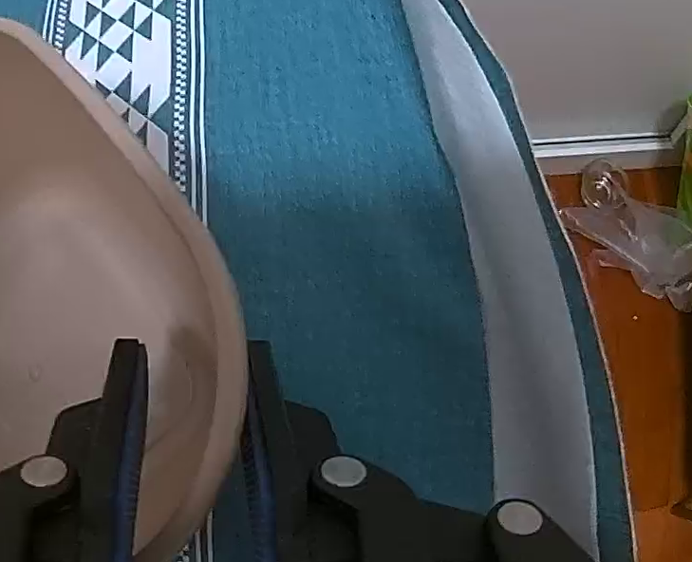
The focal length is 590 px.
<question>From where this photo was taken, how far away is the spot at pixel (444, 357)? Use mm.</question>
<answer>about 154 millimeters</answer>
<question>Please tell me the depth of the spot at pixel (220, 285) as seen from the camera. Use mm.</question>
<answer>about 95 millimeters</answer>
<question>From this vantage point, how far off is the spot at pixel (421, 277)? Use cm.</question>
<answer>about 15.9 centimeters</answer>
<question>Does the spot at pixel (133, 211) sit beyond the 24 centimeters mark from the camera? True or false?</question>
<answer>false</answer>
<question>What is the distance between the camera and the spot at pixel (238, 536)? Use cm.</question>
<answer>about 14.7 centimeters</answer>
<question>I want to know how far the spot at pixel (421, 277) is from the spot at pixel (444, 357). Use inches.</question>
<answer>about 0.9 inches</answer>
